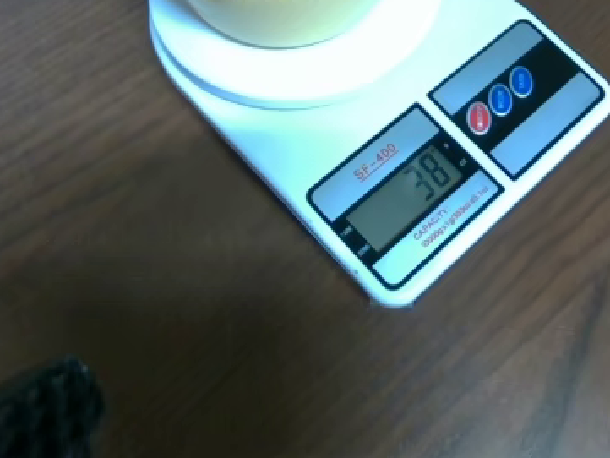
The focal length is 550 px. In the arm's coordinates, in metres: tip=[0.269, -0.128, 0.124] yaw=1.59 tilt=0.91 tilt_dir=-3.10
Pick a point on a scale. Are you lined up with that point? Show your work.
Scale: pixel (497, 147)
Spot straight below the gripper: (369, 433)
Error right in the image ≈ 0.056 m
Error up in the image ≈ 0.116 m
Image right, in the arm's axes = (cos(yaw), sin(yaw)) = (cos(1.59), sin(1.59)) = (-0.019, 1.000)
Image up, in the arm's axes = (-sin(yaw), cos(yaw)) = (-1.000, -0.019)
Move = error right × image right + error up × image up = 0.056 × (-0.019, 1.000) + 0.116 × (-1.000, -0.019) = (-0.117, 0.054) m
New position = tip + move = (0.269, -0.128) + (-0.117, 0.054) = (0.152, -0.074) m
Distance to move = √((-0.117)² + 0.054²) = 0.129 m
Lined up (within 0.02 m)? 0.129 ≥ 0.02, so no
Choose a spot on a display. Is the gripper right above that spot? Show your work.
Display: pixel (414, 185)
Spot straight below the gripper: (369, 433)
Error right in the image ≈ 0.019 m
Error up in the image ≈ 0.097 m
Image right, in the arm's axes = (cos(yaw), sin(yaw)) = (cos(1.59), sin(1.59)) = (-0.019, 1.000)
Image up, in the arm's axes = (-sin(yaw), cos(yaw)) = (-1.000, -0.019)
Move = error right × image right + error up × image up = 0.019 × (-0.019, 1.000) + 0.097 × (-1.000, -0.019) = (-0.097, 0.017) m
New position = tip + move = (0.269, -0.128) + (-0.097, 0.017) = (0.172, -0.111) m
Distance to move = √((-0.097)² + 0.017²) = 0.098 m
Lined up (within 0.02 m)? 0.098 ≥ 0.02, so no
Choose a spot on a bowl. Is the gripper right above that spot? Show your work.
Bowl: pixel (271, 4)
Spot straight below the gripper: (369, 433)
Error right in the image ≈ -0.034 m
Error up in the image ≈ 0.140 m
Image right, in the arm's axes = (cos(yaw), sin(yaw)) = (cos(1.59), sin(1.59)) = (-0.019, 1.000)
Image up, in the arm's axes = (-sin(yaw), cos(yaw)) = (-1.000, -0.019)
Move = error right × image right + error up × image up = -0.034 × (-0.019, 1.000) + 0.140 × (-1.000, -0.019) = (-0.139, -0.037) m
New position = tip + move = (0.269, -0.128) + (-0.139, -0.037) = (0.130, -0.165) m
Distance to move = √((-0.139)² + (-0.037)²) = 0.144 m
Lined up (within 0.02 m)? 0.144 ≥ 0.02, so no
